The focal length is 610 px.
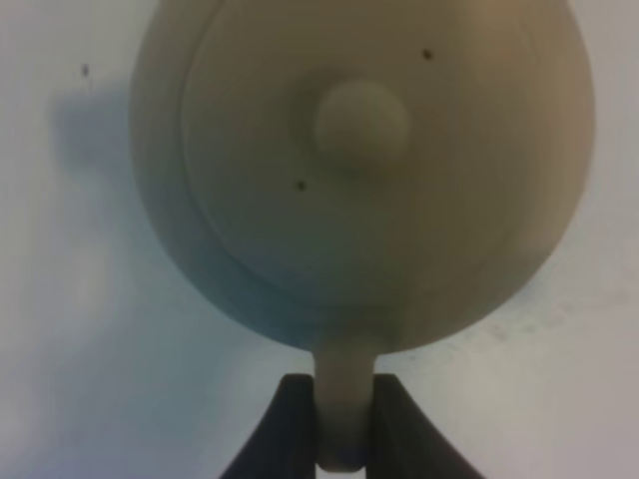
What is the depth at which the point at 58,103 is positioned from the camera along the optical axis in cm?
22.5

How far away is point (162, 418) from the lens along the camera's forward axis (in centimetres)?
24.2

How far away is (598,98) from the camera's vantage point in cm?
20.0

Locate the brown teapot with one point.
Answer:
(364, 170)

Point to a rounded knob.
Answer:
[361, 119]

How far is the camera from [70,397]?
0.24 meters

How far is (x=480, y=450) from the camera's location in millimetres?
226

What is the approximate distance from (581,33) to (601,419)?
0.13 m

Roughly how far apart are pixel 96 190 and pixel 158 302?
0.158 ft

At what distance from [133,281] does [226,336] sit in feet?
0.14

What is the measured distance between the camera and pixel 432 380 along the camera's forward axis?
0.23m

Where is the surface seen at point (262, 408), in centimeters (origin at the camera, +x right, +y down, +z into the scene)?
(-2.2, 6.6, 23.5)

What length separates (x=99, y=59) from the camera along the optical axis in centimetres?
21.9

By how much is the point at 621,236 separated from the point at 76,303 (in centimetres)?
20.1

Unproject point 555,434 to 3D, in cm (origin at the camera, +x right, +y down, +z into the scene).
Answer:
(8.5, 7.1, 22.1)

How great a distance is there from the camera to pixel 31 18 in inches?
8.69
